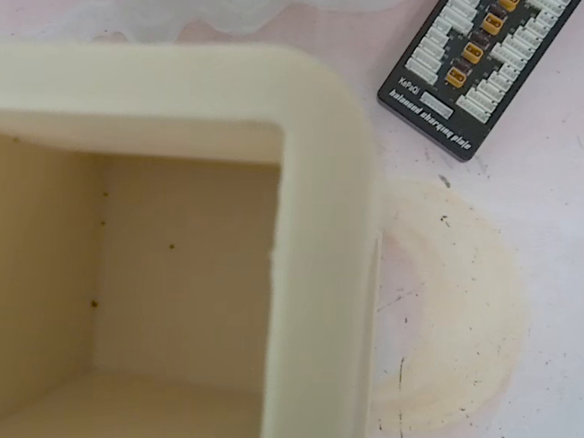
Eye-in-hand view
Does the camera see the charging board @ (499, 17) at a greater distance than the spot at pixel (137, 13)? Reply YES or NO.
NO.

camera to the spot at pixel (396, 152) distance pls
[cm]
Roughly 32.9 centimeters.

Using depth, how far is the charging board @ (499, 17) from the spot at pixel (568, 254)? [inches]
Roughly 5.4 inches.

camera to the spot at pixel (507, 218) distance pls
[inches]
Roughly 12.5 inches.

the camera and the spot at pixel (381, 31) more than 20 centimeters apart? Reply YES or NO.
YES.

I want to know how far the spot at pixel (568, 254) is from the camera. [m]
Roughly 0.313 meters.

